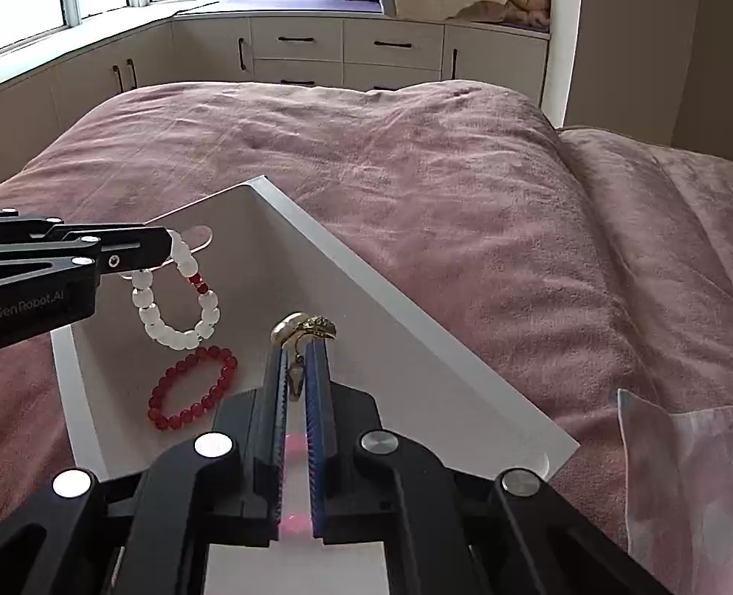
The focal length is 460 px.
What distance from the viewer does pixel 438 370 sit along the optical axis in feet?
0.700

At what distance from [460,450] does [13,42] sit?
213.5cm

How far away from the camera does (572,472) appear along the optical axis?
0.749 ft

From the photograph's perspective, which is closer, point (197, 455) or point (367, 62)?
point (197, 455)

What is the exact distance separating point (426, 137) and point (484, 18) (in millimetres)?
1107

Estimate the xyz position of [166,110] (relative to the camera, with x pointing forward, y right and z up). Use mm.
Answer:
(638, -320, 301)

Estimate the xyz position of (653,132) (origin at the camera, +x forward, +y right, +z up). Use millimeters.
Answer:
(1110, 894, 452)

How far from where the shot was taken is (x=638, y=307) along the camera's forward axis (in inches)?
14.14

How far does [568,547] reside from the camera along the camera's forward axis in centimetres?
6.1

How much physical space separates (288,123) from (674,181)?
2.040 feet

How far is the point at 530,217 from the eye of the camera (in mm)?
382

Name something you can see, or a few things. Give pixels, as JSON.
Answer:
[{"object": "red bead bracelet", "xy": [191, 387]}, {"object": "white bead bracelet", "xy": [180, 309]}, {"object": "pearl earring", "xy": [302, 328]}]

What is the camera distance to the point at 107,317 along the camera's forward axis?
307 millimetres

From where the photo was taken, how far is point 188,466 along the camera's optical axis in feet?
0.235

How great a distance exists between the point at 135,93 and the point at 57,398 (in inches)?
25.55

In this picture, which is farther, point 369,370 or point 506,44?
point 506,44

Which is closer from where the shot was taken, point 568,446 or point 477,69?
point 568,446

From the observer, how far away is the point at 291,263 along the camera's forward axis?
32.1 cm
